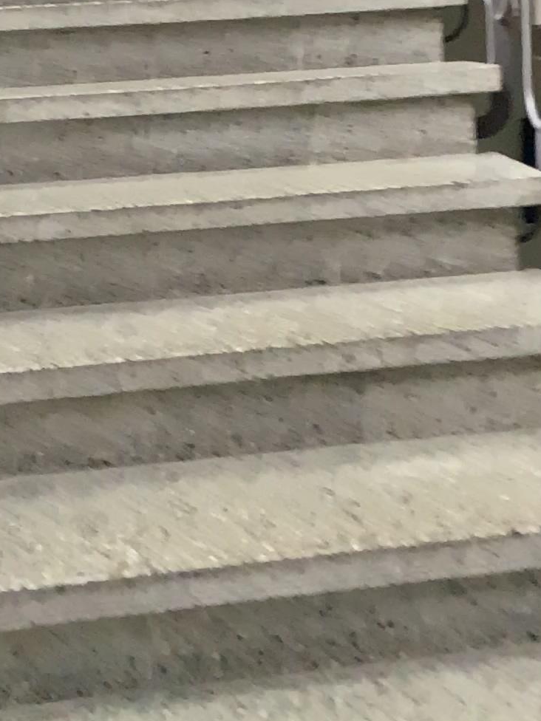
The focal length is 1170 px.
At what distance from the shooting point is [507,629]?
1.42 m

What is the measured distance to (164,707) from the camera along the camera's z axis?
4.49 feet

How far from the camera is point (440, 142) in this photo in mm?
2107

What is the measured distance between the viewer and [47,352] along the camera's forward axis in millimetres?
1601

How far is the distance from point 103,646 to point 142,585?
104 millimetres

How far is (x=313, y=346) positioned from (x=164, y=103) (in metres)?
0.74

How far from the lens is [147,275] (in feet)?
6.08

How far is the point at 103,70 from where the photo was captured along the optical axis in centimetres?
227

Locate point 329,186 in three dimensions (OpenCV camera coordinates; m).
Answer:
(0.10, -0.29, 1.94)

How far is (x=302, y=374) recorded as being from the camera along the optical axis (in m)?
1.61

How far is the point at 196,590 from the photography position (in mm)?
1344

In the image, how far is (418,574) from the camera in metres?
1.36

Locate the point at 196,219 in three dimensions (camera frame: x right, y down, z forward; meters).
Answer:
(-0.12, -0.22, 1.86)

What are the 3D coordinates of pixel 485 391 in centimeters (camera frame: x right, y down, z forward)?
(30, 4, 165)
